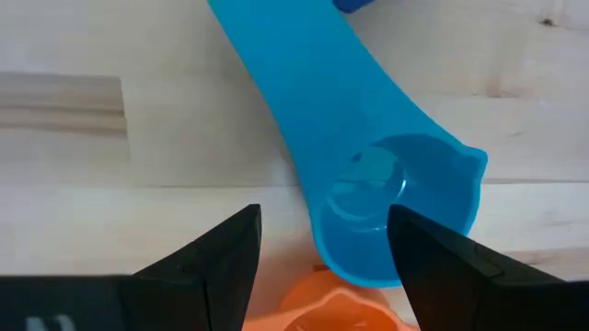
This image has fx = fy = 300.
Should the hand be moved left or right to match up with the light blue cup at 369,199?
right
